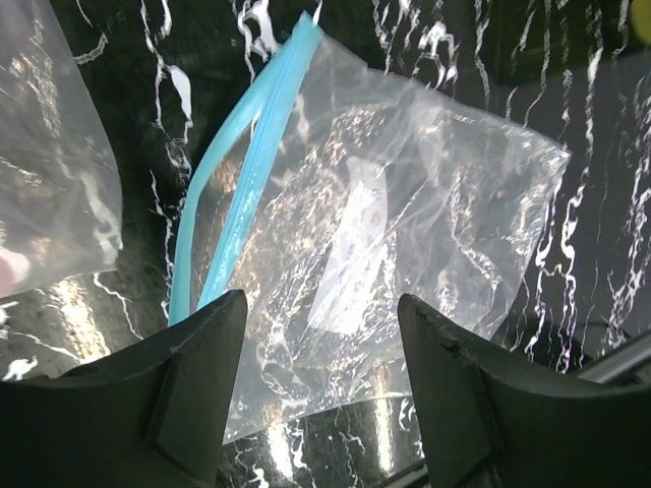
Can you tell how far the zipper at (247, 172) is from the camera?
189 mm
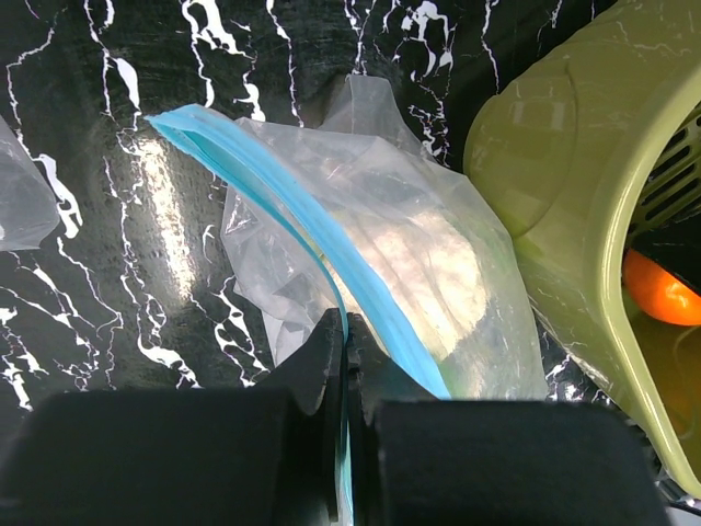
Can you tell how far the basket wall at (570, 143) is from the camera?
179 mm
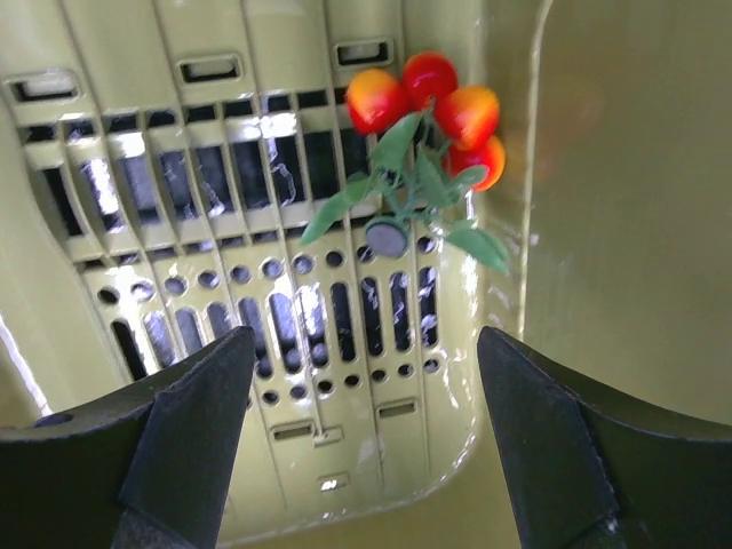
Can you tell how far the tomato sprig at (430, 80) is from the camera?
180 mm
